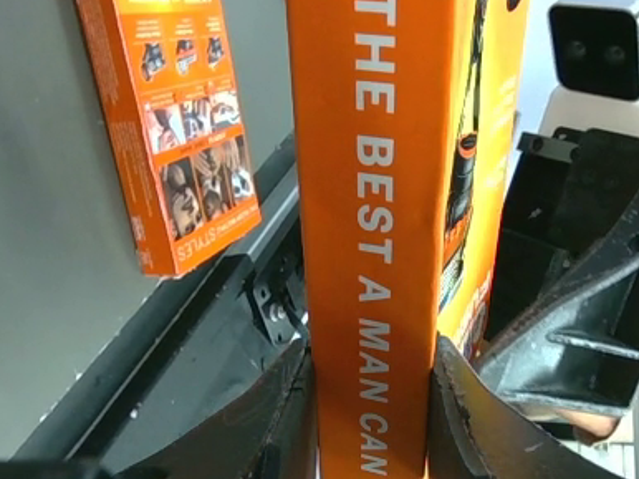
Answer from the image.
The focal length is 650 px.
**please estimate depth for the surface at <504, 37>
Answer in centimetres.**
About 13.8 centimetres.

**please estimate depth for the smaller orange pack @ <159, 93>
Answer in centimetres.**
About 33.9 centimetres.

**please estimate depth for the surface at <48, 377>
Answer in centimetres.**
About 29.6 centimetres.

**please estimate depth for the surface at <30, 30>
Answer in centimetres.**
About 29.6 centimetres.

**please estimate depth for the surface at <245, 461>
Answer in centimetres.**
About 7.8 centimetres.

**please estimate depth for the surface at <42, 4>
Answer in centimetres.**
About 30.3 centimetres.

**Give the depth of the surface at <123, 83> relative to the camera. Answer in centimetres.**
About 32.3 centimetres.

